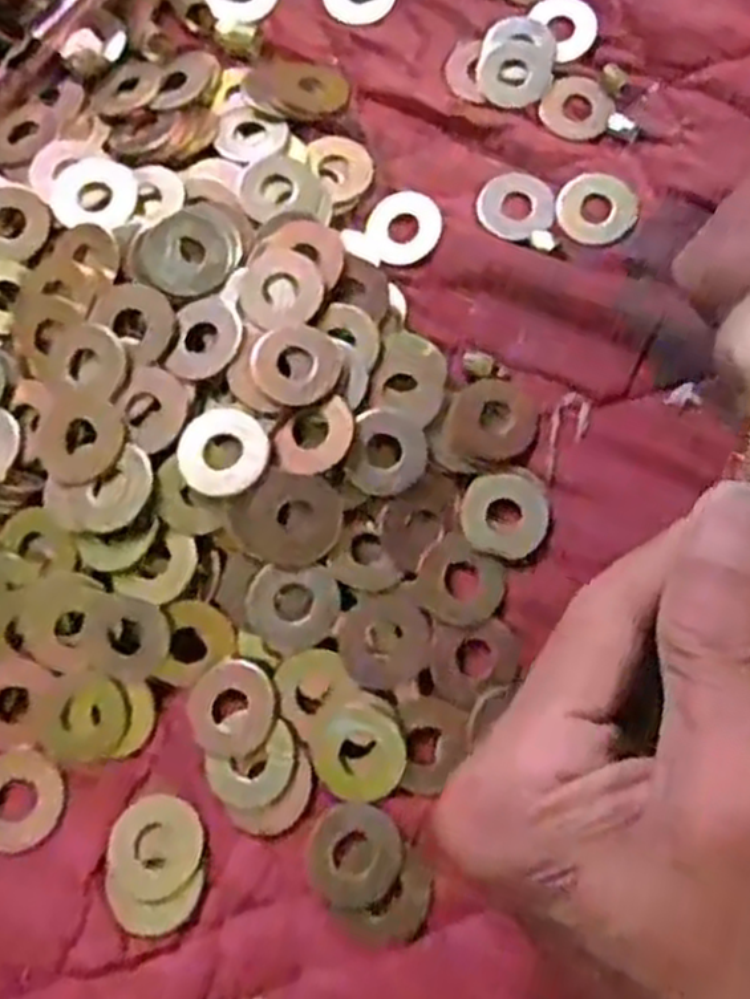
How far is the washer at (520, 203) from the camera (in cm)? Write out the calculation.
Edge pixels: (475, 207), (555, 207)
Actual span ≈ 2.6 cm
Span in pixels = 555 - 475 = 80 px
Focal length ≈ 1030 px
Depth = focal length · actual span / span in pixels = 1030 · 2.6 / 80 = 33.5 cm
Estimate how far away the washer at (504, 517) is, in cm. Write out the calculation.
Edge pixels: (512, 469), (512, 564)
Actual span ≈ 2.7 cm
Span in pixels = 564 - 469 = 95 px
Depth = focal length · actual span / span in pixels = 1030 · 2.7 / 95 = 29.3 cm
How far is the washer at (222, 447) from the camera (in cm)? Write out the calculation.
Edge pixels: (175, 451), (270, 451)
Actual span ≈ 2.6 cm
Span in pixels = 270 - 175 = 95 px
Depth = focal length · actual span / span in pixels = 1030 · 2.6 / 95 = 28.2 cm
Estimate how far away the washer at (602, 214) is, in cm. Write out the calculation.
Edge pixels: (555, 209), (639, 209)
Actual span ≈ 2.7 cm
Span in pixels = 639 - 555 = 84 px
Depth = focal length · actual span / span in pixels = 1030 · 2.7 / 84 = 33.1 cm
